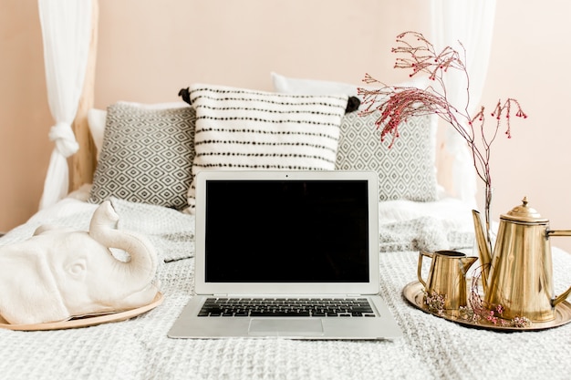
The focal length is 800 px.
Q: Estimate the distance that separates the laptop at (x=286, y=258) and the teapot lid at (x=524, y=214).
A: approx. 0.41 m
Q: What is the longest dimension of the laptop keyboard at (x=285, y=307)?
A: approx. 0.28 m
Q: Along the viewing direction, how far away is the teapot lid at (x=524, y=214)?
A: approx. 1.27 m
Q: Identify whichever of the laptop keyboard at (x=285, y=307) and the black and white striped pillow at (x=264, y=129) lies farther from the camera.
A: the black and white striped pillow
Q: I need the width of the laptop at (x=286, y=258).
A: approx. 0.32 m
